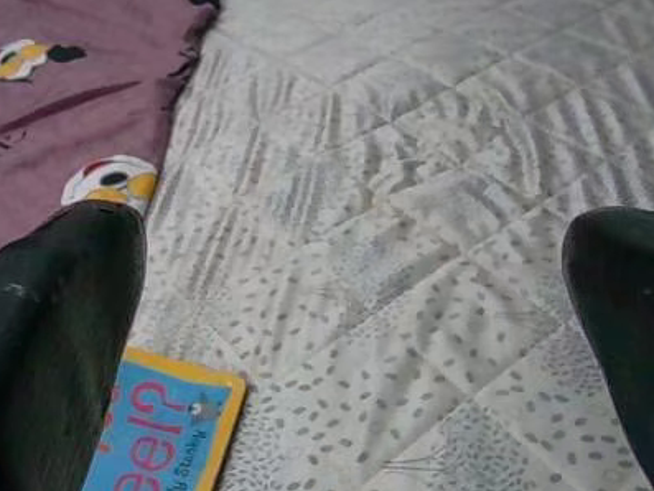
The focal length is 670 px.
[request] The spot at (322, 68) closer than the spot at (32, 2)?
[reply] yes
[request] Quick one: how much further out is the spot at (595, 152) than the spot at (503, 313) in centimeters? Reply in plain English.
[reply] The distance from the camera to the spot at (595, 152) minus the distance to the spot at (503, 313) comes out to 13.0 centimetres.
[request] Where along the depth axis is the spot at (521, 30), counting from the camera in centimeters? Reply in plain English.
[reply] Seen from the camera, the spot at (521, 30) lies at a depth of 81.9 centimetres.
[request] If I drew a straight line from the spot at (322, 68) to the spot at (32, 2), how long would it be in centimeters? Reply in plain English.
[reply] The distance from the spot at (322, 68) to the spot at (32, 2) is 46.7 centimetres.
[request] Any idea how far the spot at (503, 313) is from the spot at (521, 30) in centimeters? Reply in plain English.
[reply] The spot at (503, 313) and the spot at (521, 30) are 45.7 centimetres apart.
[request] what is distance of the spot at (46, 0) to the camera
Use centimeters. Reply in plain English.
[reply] Relative to the camera, the spot at (46, 0) sits at a depth of 93.3 centimetres.
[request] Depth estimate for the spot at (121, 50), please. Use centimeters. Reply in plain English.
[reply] Along the camera's viewing axis, the spot at (121, 50) is 81.9 centimetres out.
